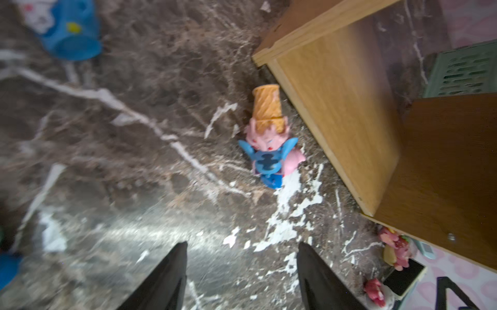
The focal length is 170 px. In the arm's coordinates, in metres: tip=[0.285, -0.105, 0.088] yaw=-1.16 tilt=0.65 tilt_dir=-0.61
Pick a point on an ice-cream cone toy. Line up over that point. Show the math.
Ice-cream cone toy: pixel (268, 146)
Going straight down, the gripper lands at: (197, 202)
Error right in the picture ~ 0.053 m
Error up in the picture ~ 0.048 m
Picture right, in the arm's axes = (cos(yaw), sin(yaw)) = (cos(-1.16), sin(-1.16)) = (0.399, -0.917)
Picture up, in the arm's axes = (-sin(yaw), cos(yaw)) = (0.917, 0.399)
Move = error right * picture right + error up * picture up = 0.053 * (0.399, -0.917) + 0.048 * (0.917, 0.399) = (0.065, -0.029) m
Target = tip + move = (0.285, -0.105) + (0.065, -0.029) = (0.350, -0.134) m
Length of the move = sqrt(0.065**2 + (-0.029)**2) = 0.071 m
Already lined up (within 0.02 m)? 0.071 >= 0.02, so no
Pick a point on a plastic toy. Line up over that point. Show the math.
Plastic toy: pixel (63, 22)
Going straight down, the gripper lands at: (197, 202)
Error right in the picture ~ -0.071 m
Error up in the picture ~ 0.110 m
Picture right, in the arm's axes = (cos(yaw), sin(yaw)) = (cos(-1.16), sin(-1.16)) = (0.399, -0.917)
Picture up, in the arm's axes = (-sin(yaw), cos(yaw)) = (0.917, 0.399)
Move = error right * picture right + error up * picture up = -0.071 * (0.399, -0.917) + 0.110 * (0.917, 0.399) = (0.073, 0.109) m
Target = tip + move = (0.285, -0.105) + (0.073, 0.109) = (0.358, 0.004) m
Length of the move = sqrt(0.073**2 + 0.109**2) = 0.131 m
Already lined up (within 0.02 m)? 0.131 >= 0.02, so no
